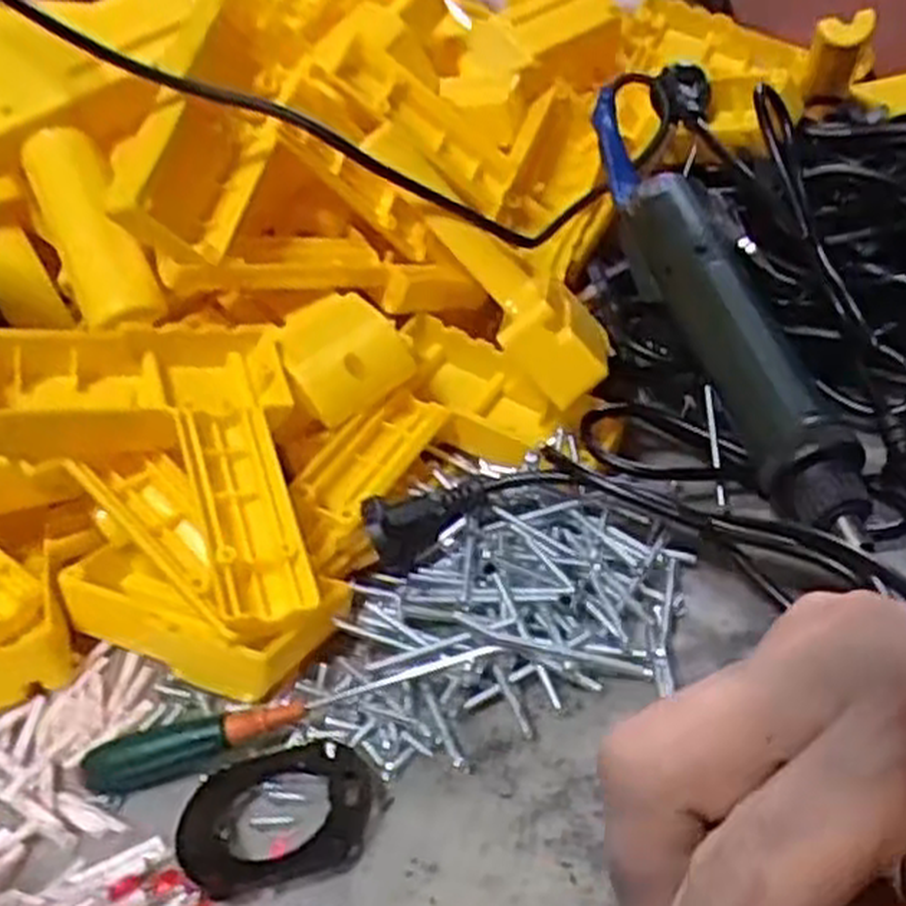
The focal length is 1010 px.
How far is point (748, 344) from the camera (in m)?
0.448
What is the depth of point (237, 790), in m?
0.309
